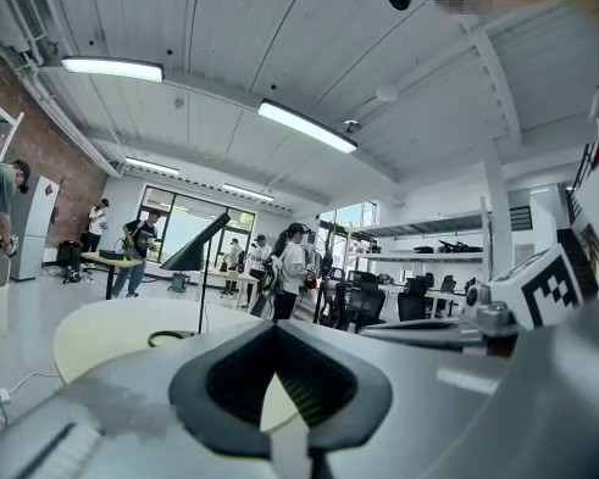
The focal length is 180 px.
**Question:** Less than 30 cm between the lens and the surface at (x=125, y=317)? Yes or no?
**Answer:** no

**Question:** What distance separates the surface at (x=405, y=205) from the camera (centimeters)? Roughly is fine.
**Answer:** 689 cm

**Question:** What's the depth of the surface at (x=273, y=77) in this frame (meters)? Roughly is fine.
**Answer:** 1.33 m

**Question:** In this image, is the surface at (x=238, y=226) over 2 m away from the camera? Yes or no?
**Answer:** yes

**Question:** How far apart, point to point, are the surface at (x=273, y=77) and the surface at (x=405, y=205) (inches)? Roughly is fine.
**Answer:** 279 in

